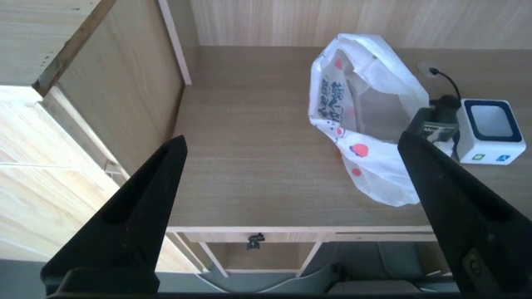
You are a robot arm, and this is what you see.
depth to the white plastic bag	61.1 centimeters
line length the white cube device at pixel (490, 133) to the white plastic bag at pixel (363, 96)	23.9 centimeters
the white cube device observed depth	49.9 centimeters
